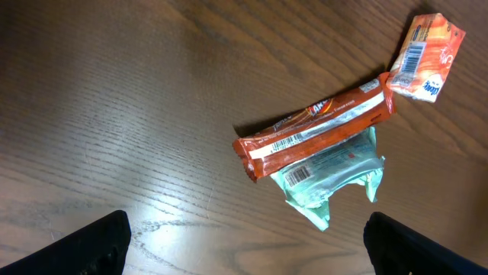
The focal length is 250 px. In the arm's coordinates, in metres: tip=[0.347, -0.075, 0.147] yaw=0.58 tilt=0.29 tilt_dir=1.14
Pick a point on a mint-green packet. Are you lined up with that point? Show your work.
Mint-green packet: at (345, 164)
Going straight down, the gripper lands at: (205, 126)
Error right in the image ≈ 0.133 m
Error up in the image ≈ -0.036 m
Image right, in the arm's axes = (cos(yaw), sin(yaw)) = (cos(0.58), sin(0.58)) = (0.836, 0.548)
Image up, in the arm's axes = (-sin(yaw), cos(yaw)) = (-0.548, 0.836)
Move = error right * image right + error up * image up = 0.133 * (0.836, 0.548) + (-0.036) * (-0.548, 0.836) = (0.131, 0.043) m
New position = tip + move = (0.347, -0.075) + (0.131, 0.043) = (0.478, -0.032) m
Length of the move = sqrt(0.131^2 + 0.043^2) = 0.138 m
Lined up (within 0.02 m)? 0.138 >= 0.02, so no
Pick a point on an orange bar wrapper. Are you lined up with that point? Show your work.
Orange bar wrapper: at (421, 68)
Going straight down, the gripper lands at: (205, 126)
Error right in the image ≈ 0.200 m
Error up in the image ≈ 0.057 m
Image right, in the arm's axes = (cos(yaw), sin(yaw)) = (cos(0.58), sin(0.58)) = (0.836, 0.548)
Image up, in the arm's axes = (-sin(yaw), cos(yaw)) = (-0.548, 0.836)
Move = error right * image right + error up * image up = 0.200 * (0.836, 0.548) + 0.057 * (-0.548, 0.836) = (0.136, 0.157) m
New position = tip + move = (0.347, -0.075) + (0.136, 0.157) = (0.483, 0.082) m
Length of the move = sqrt(0.136^2 + 0.157^2) = 0.208 m
Lined up (within 0.02 m)? 0.208 >= 0.02, so no
